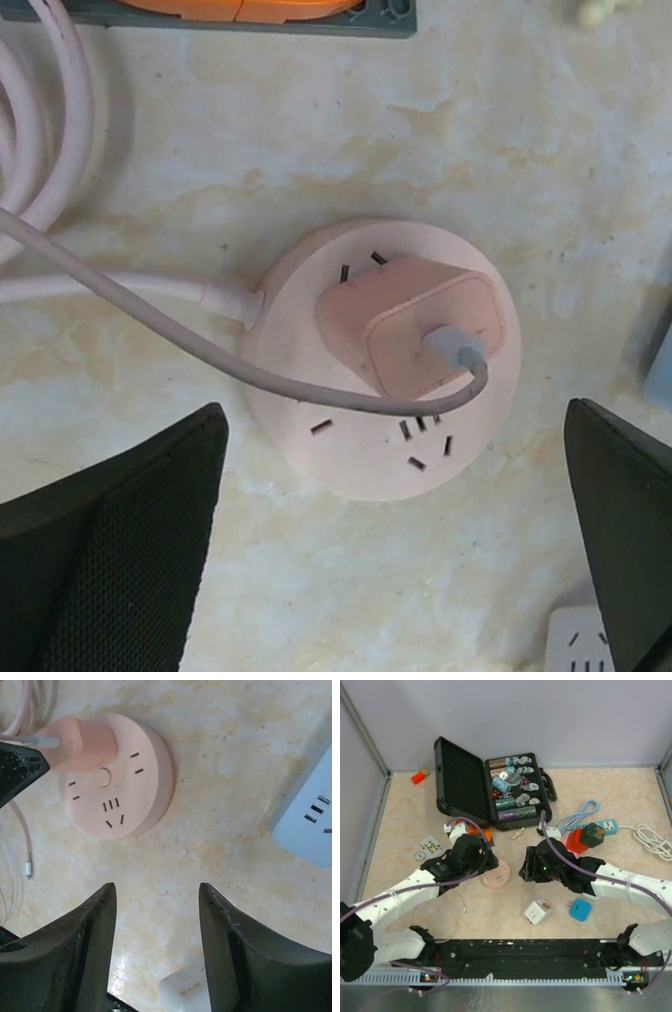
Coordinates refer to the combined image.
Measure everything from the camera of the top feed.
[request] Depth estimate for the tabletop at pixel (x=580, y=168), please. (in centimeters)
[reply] It's roughly 25.0 centimeters from the lens.
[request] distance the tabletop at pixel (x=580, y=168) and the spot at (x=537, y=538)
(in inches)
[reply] Approximately 6.8 inches.
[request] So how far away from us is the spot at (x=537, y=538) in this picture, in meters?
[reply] Depth: 0.281 meters.
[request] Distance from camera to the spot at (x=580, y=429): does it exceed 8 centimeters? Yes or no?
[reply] yes
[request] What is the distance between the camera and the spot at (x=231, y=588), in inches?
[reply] 9.4 inches, roughly.
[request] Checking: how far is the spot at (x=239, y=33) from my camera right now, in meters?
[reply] I'd estimate 0.202 meters.
